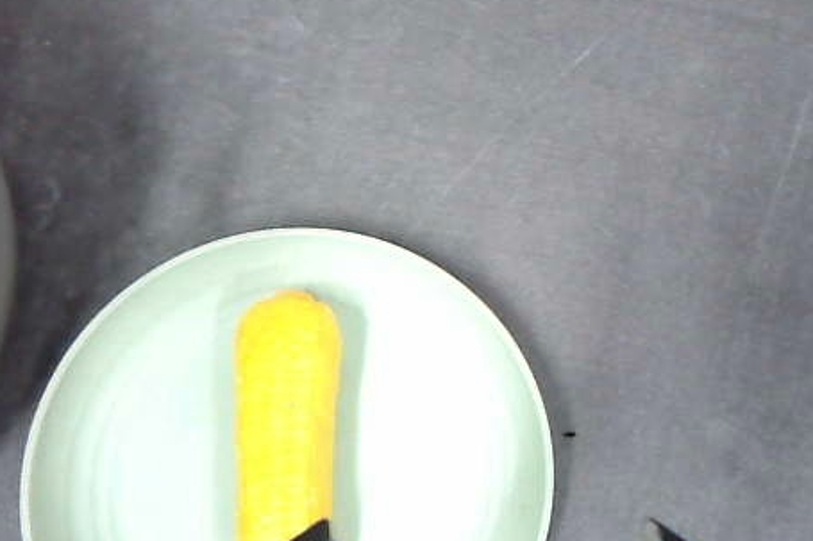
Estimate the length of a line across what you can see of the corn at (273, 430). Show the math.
Real size: about 3.5 cm
Opposite edges: (238, 430), (333, 430)
Size in the image = 333 - 238 = 95 px
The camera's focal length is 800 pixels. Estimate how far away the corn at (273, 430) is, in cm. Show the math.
Distance from the camera = focal length * real size / size in the image = 800 * 3.5 / 95 = 29.5 cm
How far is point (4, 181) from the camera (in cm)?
32.4
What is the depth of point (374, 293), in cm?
34.2
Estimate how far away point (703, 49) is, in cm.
39.1
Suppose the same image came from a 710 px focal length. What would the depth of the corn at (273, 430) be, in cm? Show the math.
Distance from the camera = focal length * real size / size in the image = 710 * 3.5 / 95 = 26.2 cm
